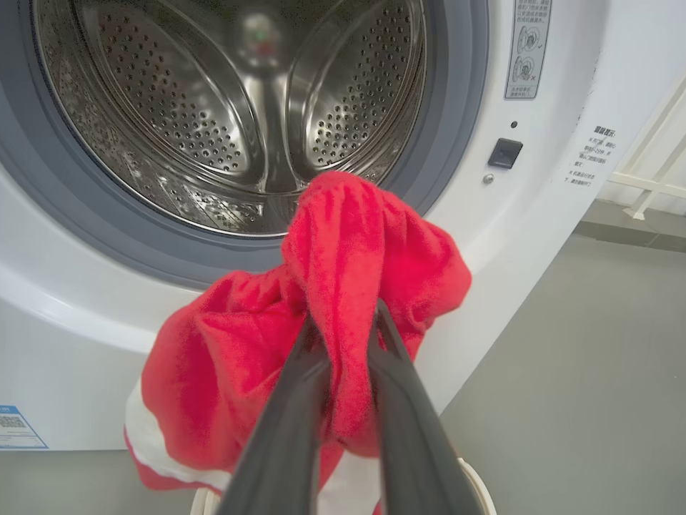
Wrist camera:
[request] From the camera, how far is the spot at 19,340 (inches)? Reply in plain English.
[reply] I'd estimate 11.6in.
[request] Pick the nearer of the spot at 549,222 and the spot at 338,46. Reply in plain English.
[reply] The spot at 549,222, I think.
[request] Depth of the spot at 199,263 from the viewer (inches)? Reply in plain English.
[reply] I'd say 12.1in.
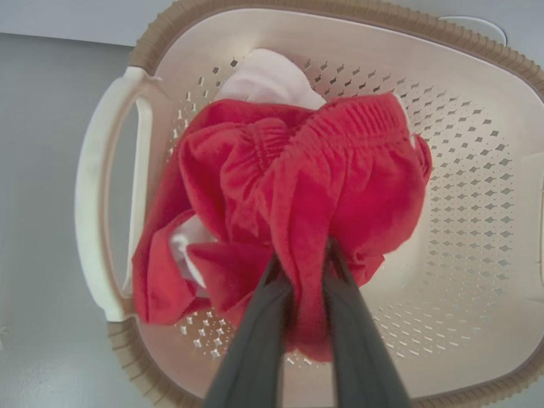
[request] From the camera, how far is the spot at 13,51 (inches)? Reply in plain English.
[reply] I'd estimate 10.0in.
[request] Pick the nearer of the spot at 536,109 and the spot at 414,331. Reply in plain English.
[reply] The spot at 536,109, I think.
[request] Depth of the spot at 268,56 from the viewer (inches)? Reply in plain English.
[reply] I'd say 6.3in.
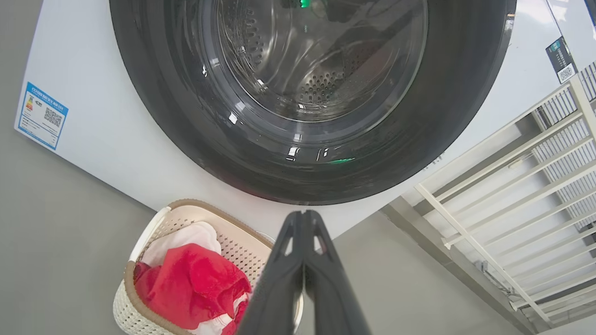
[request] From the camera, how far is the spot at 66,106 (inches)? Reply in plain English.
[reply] I'd estimate 17.5in.
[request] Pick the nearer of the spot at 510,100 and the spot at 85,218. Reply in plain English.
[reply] The spot at 510,100, I think.
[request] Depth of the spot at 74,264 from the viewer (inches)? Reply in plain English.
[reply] I'd say 16.7in.
